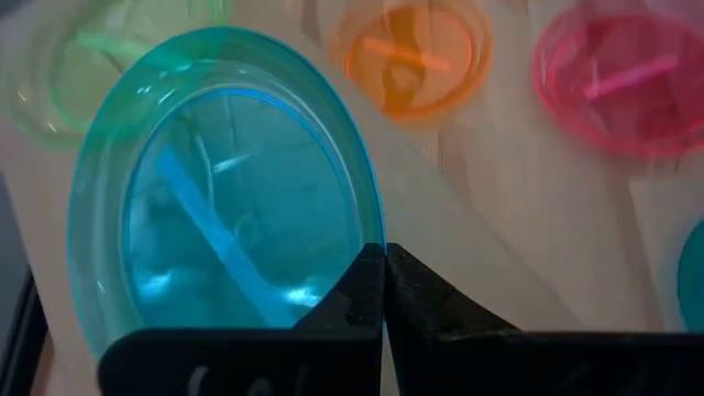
- Which object, pixel (x=494, y=23) or pixel (x=685, y=164), has more distance to the camera? Tell me briefly.
- Pixel (x=494, y=23) sits farther back.
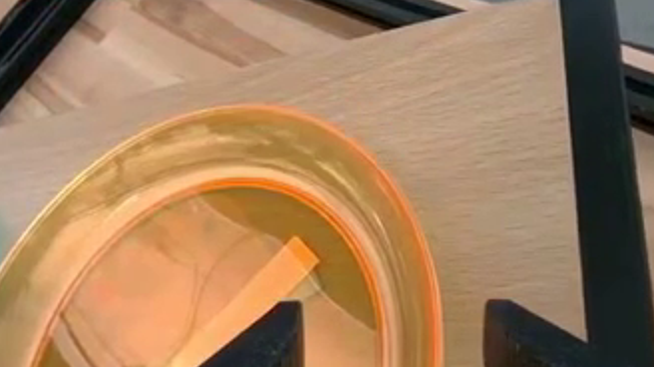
- Which object, pixel (x=381, y=366) or pixel (x=349, y=64), has more distance to the camera? Tell me briefly.
- Pixel (x=349, y=64) sits farther back.
